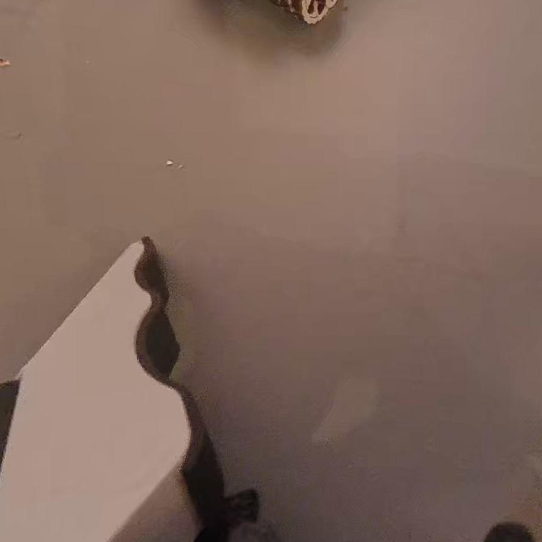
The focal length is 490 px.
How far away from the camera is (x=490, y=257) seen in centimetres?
13.4

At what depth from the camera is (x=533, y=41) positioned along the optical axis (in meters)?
0.140

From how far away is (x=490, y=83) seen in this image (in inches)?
5.58

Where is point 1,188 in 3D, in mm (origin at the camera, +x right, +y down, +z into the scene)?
(-77, -25, 173)

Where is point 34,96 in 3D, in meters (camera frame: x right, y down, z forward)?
(-0.069, -0.055, 0.176)

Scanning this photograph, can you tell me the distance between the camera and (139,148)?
0.165 meters

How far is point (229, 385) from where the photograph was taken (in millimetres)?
147

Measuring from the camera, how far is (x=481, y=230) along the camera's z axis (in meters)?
0.136

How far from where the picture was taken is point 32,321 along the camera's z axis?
164 mm

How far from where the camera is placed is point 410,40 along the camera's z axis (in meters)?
0.150

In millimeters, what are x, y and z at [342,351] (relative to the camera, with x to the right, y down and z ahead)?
(22, 23, 140)

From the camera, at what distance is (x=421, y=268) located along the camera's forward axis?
13.8cm
